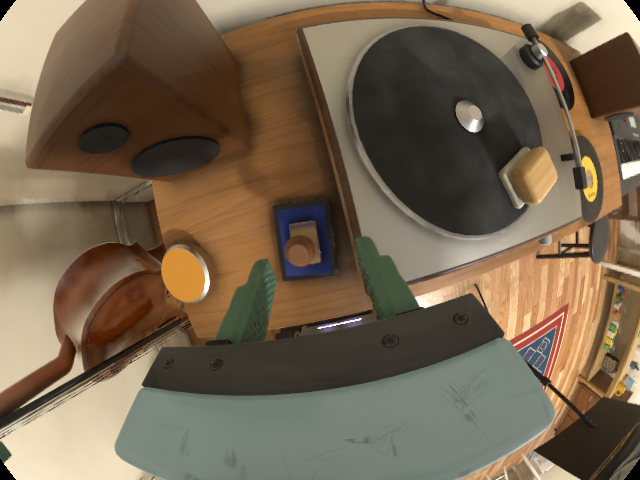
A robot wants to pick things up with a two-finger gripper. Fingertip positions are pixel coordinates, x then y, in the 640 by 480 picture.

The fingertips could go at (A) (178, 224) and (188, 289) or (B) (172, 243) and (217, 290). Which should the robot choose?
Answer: B

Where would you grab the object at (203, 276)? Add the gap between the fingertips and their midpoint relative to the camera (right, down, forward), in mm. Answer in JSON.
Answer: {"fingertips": [[176, 240], [205, 301]], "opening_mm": 90, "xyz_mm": [-173, 42, 276]}

